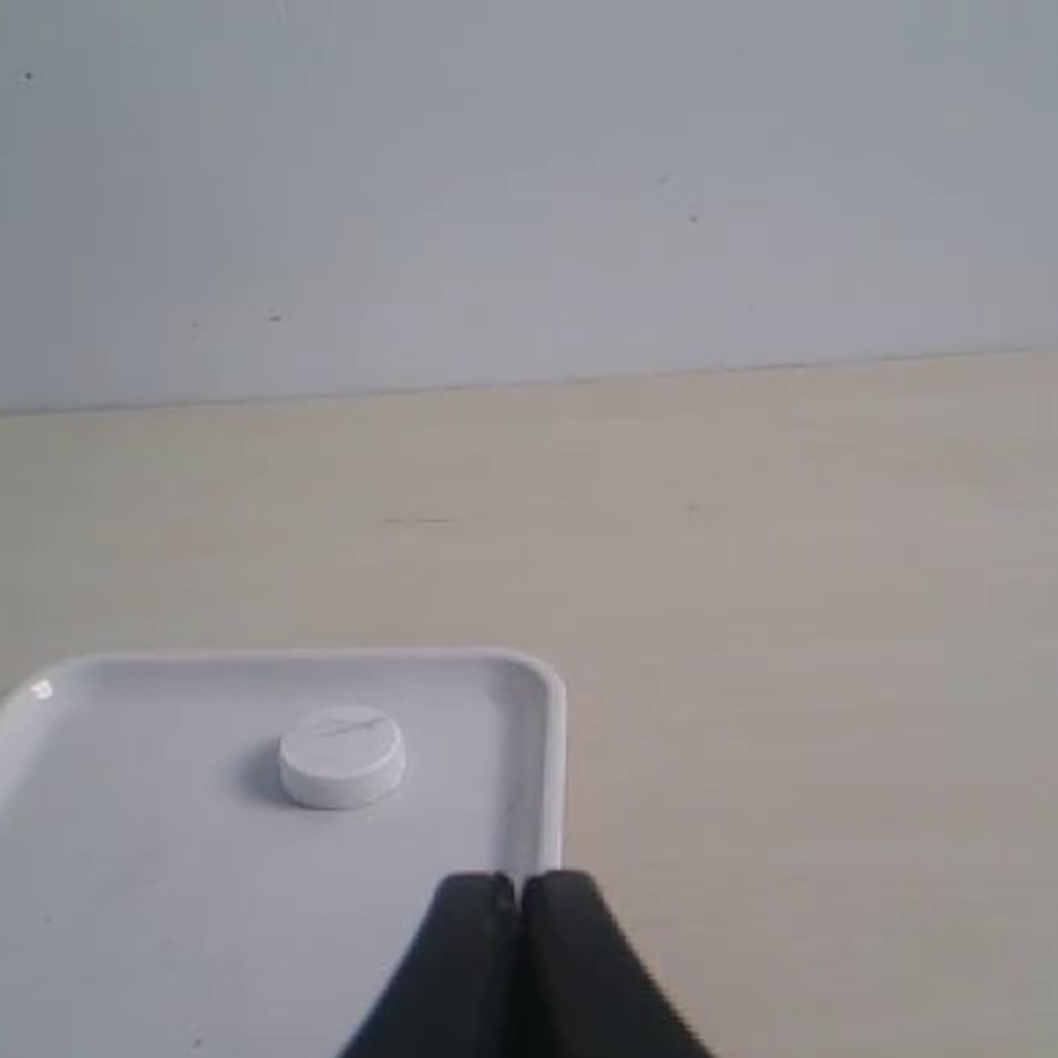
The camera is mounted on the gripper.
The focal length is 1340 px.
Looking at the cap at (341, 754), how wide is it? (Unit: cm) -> For the cap at (341, 754), the width is 3.9 centimeters.
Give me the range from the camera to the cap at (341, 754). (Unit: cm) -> From the viewpoint of this photo, the cap at (341, 754) is 42.1 centimeters away.
